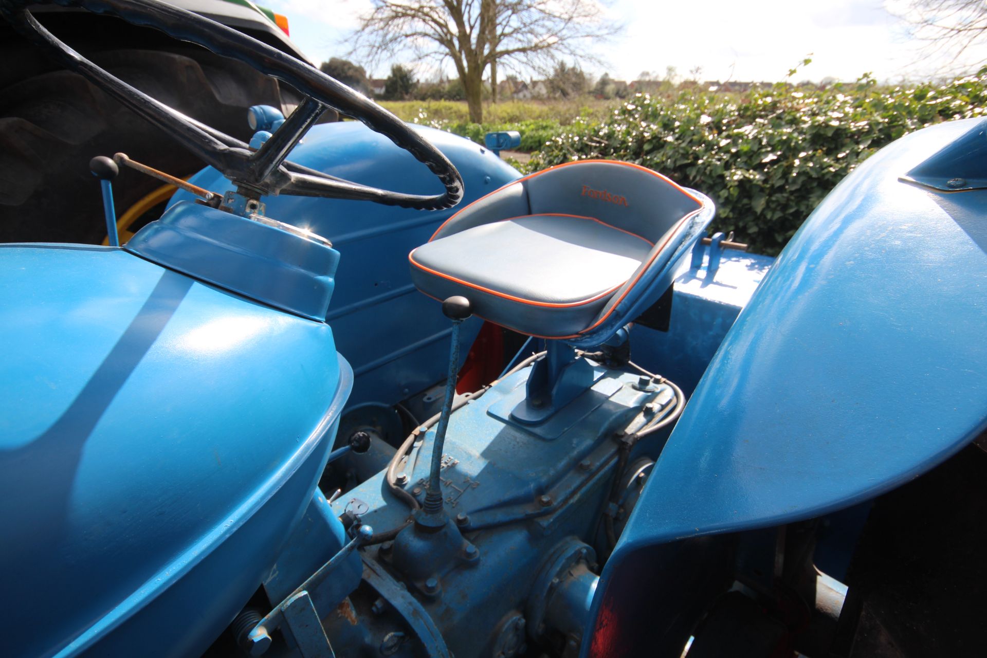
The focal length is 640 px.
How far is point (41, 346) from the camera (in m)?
0.481
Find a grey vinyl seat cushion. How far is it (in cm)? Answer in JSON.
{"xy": [555, 245], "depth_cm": 102.2}
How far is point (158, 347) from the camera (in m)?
0.519
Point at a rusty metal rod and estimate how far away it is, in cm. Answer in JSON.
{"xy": [165, 178], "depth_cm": 77.2}
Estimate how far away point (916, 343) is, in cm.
45.9
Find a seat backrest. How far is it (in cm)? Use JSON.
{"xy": [615, 209], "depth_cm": 110.6}
